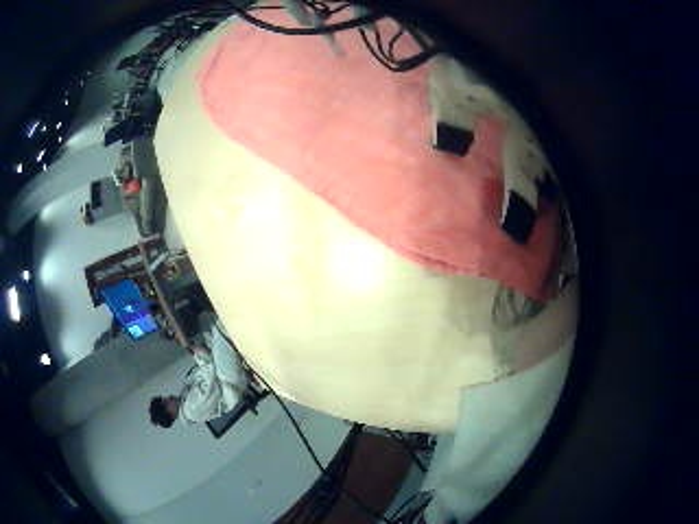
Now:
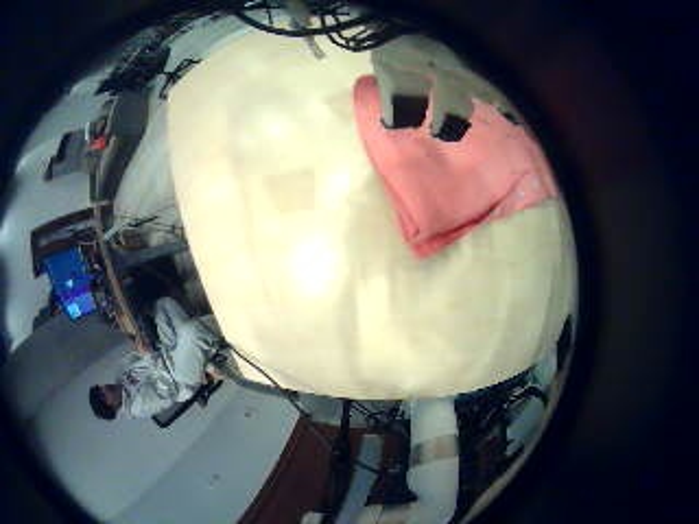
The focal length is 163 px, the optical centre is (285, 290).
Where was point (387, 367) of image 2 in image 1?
[387, 392]
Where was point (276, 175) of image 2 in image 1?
[218, 194]
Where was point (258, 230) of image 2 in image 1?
[223, 247]
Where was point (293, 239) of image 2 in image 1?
[245, 249]
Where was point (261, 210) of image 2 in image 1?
[219, 229]
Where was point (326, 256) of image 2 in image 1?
[273, 260]
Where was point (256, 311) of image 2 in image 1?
[247, 323]
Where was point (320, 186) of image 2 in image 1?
[245, 189]
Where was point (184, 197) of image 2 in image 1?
[181, 230]
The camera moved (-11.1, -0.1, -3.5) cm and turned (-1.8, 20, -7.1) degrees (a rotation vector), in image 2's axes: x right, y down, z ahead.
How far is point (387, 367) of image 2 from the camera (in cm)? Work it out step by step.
In image 1: (387, 392)
Lens distortion: too large to triangulate
Depth by eye ≈ 20.5 cm
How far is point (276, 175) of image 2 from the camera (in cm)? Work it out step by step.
In image 1: (218, 194)
Lens distortion: too large to triangulate
Depth by eye ≈ 17.0 cm
